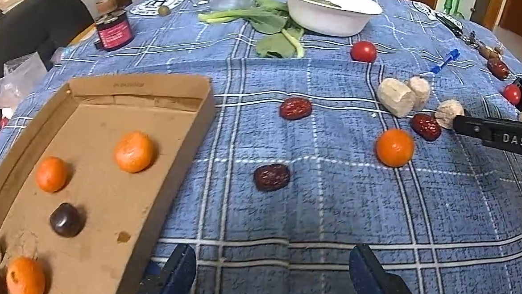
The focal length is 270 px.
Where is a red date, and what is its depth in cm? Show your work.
Location: (295, 108)
Opposite edges: (279, 108), (312, 108)
Size in the image = 312 − 279 = 33 px
Real size ≈ 3.0 cm
Depth = focal length × real size / size in the image = 270 × 3.0 / 33 = 24.5 cm
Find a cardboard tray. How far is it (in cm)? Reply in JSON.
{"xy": [97, 266], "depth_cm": 16.0}
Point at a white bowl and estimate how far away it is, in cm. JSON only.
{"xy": [320, 18], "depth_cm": 31.3}
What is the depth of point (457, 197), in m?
0.195
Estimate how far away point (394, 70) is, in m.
0.283
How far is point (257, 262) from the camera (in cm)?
16.8
